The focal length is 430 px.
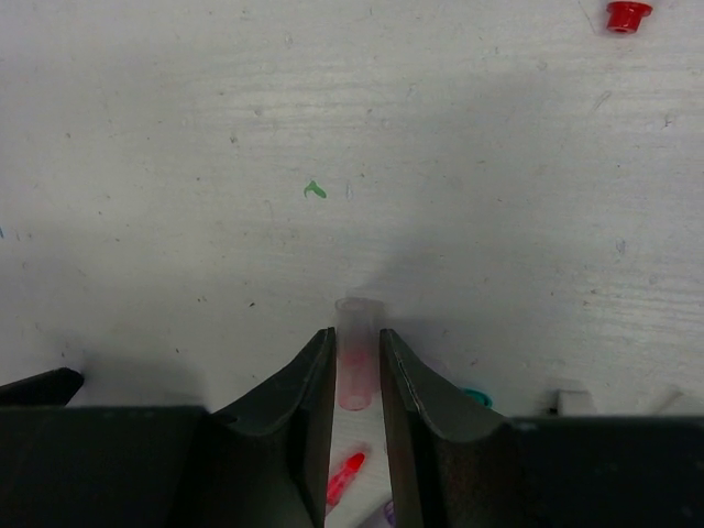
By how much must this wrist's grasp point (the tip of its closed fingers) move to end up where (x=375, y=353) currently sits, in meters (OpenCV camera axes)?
(0.007, 0.012, 0.006)

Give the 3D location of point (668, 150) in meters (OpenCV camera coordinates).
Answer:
(0.080, -0.031, 0.111)

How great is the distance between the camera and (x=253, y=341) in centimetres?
17.0

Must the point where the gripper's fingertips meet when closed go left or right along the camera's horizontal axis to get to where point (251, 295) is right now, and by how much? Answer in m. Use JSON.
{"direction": "left", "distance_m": 0.040}

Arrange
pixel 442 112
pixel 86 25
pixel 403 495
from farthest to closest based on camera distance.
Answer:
pixel 86 25, pixel 442 112, pixel 403 495

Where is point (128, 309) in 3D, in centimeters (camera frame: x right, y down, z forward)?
(-10.1, 1.7, 18.6)

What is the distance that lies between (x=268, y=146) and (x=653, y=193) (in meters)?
0.115

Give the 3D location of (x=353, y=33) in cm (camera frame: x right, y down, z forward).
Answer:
(-0.2, -7.0, 12.6)

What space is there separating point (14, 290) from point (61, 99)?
100mm

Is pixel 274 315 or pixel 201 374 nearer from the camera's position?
pixel 274 315

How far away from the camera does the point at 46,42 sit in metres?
0.159

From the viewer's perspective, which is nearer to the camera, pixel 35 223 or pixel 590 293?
pixel 590 293

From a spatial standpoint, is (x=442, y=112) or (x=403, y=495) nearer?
(x=403, y=495)

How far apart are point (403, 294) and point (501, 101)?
66mm

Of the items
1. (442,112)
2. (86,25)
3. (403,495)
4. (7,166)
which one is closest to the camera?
(403,495)

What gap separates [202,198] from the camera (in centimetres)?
15.8

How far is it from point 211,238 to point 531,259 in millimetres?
113

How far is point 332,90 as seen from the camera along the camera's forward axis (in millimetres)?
133

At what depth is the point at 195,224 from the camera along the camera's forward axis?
163 millimetres

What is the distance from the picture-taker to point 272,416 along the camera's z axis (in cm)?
7.8

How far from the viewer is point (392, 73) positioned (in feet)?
0.415

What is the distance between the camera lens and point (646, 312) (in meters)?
0.124

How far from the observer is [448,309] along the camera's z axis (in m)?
0.142

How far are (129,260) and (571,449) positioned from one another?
0.605ft

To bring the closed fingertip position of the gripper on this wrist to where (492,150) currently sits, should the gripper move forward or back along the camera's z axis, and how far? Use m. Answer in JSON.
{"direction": "back", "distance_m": 0.025}

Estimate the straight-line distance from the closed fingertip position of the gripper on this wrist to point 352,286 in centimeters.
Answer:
1.3

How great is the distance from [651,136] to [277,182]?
110 millimetres
